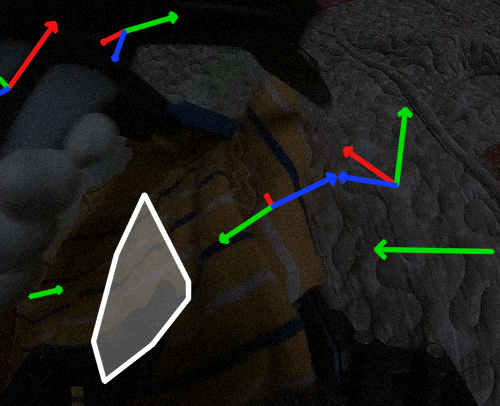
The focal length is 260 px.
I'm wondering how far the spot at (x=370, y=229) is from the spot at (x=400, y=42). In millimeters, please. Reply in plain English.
Straight-line distance, the spot at (x=400, y=42) to the spot at (x=370, y=229): 171 mm.
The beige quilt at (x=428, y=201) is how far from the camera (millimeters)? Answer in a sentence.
The beige quilt at (x=428, y=201) lies at roughly 96 mm from the camera.
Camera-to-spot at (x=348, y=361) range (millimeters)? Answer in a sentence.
From the lens, the spot at (x=348, y=361) is about 66 mm away.
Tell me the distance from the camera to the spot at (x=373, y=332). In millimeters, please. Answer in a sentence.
The estimated depth of the spot at (x=373, y=332) from the camera is 86 mm.
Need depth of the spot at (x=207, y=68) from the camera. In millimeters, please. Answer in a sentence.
The spot at (x=207, y=68) is at a depth of 343 mm.
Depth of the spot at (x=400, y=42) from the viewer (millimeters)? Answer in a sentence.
The distance from the camera to the spot at (x=400, y=42) comes out to 158 mm.
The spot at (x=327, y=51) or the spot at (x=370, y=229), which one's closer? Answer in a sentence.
Comparing the spot at (x=370, y=229) and the spot at (x=327, y=51), the smaller distance from the camera belongs to the spot at (x=370, y=229).
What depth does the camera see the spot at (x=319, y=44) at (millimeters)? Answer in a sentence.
The distance between the lens and the spot at (x=319, y=44) is 216 mm.
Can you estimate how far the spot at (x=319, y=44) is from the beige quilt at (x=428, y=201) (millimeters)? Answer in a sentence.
The 3D distance between the beige quilt at (x=428, y=201) and the spot at (x=319, y=44) comes to 198 mm.
